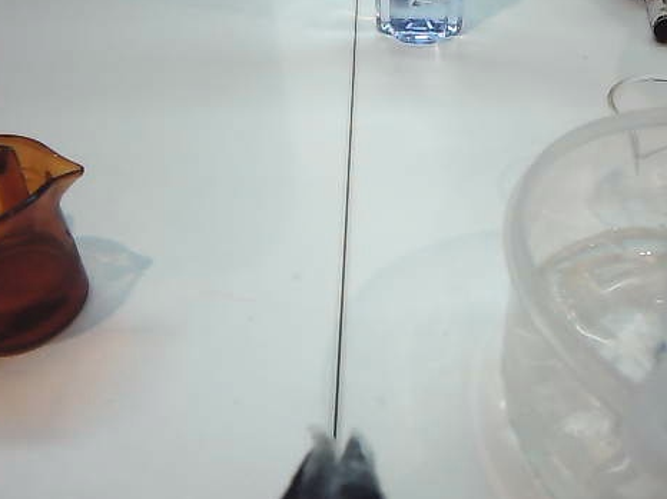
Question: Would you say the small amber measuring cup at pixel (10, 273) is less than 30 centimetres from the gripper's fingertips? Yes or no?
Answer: yes

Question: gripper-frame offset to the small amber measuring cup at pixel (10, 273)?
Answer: left 12.7 centimetres, down 5.8 centimetres, forward 11.2 centimetres

